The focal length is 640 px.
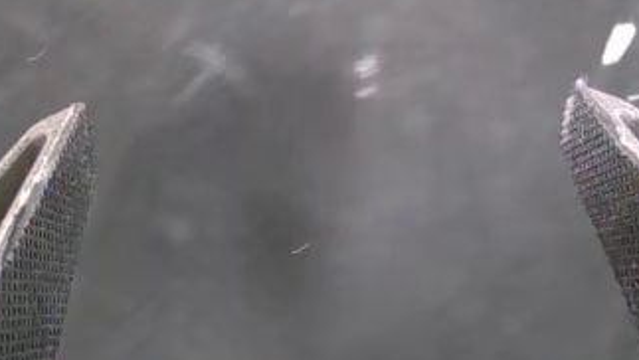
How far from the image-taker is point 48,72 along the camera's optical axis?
0.22 m

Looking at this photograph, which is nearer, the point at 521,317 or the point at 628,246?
the point at 628,246

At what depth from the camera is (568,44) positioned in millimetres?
263

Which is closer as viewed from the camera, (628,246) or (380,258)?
(628,246)

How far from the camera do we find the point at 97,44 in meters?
0.22

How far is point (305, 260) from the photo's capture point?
8.60 inches

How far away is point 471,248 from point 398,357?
0.05 m

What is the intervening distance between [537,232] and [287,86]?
10.5cm

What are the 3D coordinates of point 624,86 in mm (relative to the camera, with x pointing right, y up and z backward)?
(122, 38, -263)

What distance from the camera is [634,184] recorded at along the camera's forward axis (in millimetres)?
100

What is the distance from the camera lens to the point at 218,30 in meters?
0.23

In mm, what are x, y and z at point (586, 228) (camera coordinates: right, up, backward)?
(98, -17, -243)

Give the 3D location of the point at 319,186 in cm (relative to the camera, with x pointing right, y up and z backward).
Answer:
(0.0, -0.2, -22.6)

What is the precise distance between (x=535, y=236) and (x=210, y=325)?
0.12 m

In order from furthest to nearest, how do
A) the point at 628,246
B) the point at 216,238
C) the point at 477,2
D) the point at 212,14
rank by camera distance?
1. the point at 477,2
2. the point at 212,14
3. the point at 216,238
4. the point at 628,246

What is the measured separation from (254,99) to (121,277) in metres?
0.08

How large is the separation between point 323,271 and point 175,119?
74mm

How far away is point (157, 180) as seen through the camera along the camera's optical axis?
0.707 feet

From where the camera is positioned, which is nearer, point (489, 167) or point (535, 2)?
point (489, 167)

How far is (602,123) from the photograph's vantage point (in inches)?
4.28

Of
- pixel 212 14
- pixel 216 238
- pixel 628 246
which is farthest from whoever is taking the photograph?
pixel 212 14

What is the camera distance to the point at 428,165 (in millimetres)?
237

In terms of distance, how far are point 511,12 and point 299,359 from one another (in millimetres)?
160
